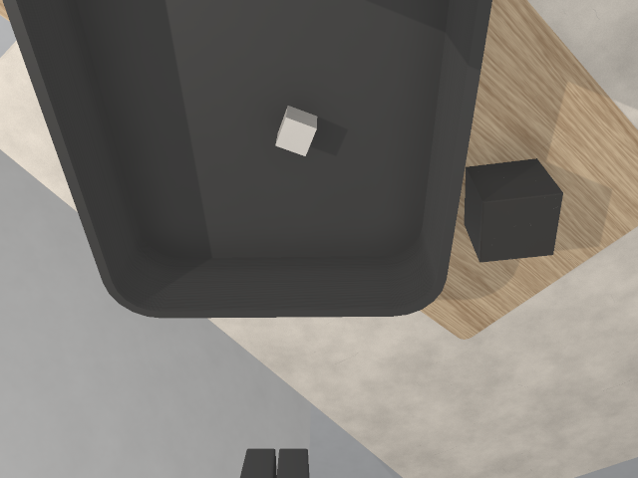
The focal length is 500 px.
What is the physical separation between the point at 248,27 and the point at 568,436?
63.8cm

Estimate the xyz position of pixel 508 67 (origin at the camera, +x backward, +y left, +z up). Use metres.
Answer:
(-0.383, -0.145, 0.132)

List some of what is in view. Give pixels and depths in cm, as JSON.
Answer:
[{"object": "cube", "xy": [296, 130], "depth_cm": 38.5}, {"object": "bin", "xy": [214, 170], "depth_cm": 43.4}, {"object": "block", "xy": [511, 210], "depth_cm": 38.8}]

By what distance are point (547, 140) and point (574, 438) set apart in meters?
0.451

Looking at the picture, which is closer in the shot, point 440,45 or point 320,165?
point 440,45

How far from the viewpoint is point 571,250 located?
48.3 centimetres

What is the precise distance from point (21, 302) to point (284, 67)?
0.562 metres

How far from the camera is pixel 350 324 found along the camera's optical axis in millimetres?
547

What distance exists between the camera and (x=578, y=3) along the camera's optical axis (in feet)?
1.176

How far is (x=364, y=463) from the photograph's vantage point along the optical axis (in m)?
1.824

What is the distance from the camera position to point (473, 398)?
2.030 ft

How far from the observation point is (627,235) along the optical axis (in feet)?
1.557

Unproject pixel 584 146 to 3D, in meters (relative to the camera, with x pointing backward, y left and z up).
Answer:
(-0.421, -0.223, 0.077)

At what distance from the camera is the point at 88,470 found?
66.8 centimetres

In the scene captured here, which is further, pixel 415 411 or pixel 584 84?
pixel 415 411

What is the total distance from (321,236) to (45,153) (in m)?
0.252

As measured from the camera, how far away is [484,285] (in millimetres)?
510

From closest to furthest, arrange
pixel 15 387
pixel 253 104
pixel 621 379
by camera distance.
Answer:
1. pixel 253 104
2. pixel 621 379
3. pixel 15 387
